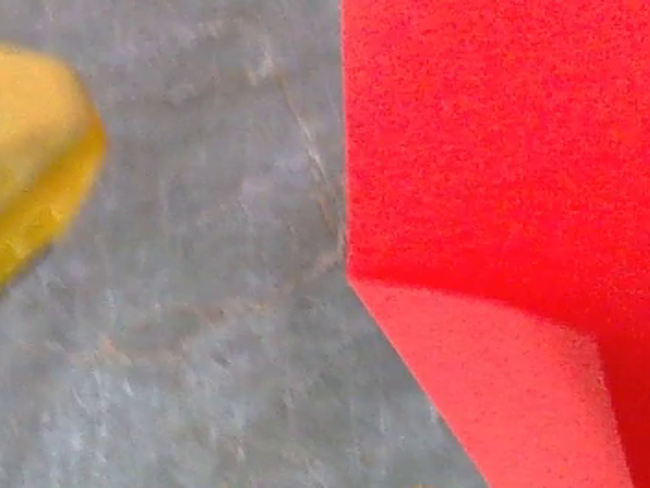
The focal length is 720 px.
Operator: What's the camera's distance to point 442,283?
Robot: Approximately 0.177 meters
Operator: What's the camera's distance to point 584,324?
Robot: Approximately 0.152 meters
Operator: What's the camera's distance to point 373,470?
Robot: Approximately 0.188 meters
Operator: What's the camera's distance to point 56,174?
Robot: Approximately 0.171 meters
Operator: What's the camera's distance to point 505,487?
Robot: Approximately 0.160 meters
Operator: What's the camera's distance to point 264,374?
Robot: Approximately 0.218 meters
